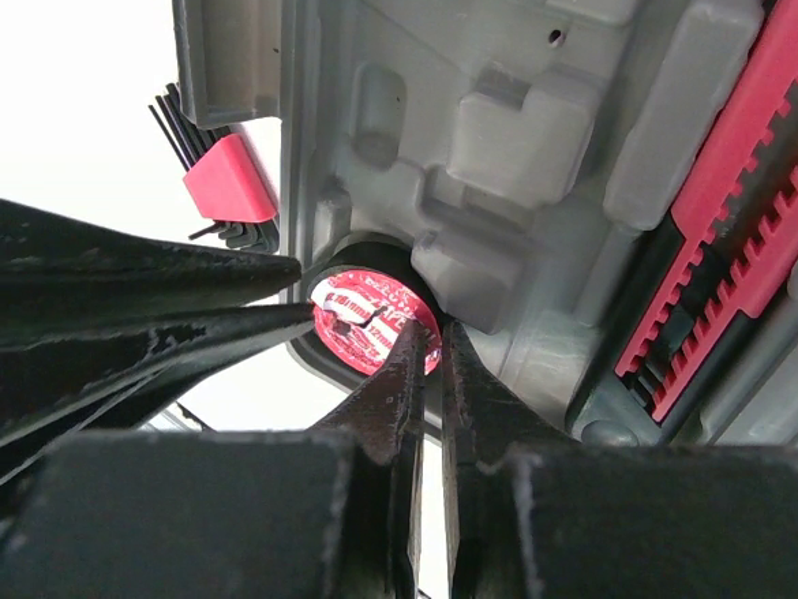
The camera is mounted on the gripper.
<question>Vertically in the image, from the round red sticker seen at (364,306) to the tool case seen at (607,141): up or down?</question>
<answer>up</answer>
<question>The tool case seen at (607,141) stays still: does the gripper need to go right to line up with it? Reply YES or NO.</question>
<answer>YES</answer>
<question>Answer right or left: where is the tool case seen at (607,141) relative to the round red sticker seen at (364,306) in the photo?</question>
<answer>right</answer>
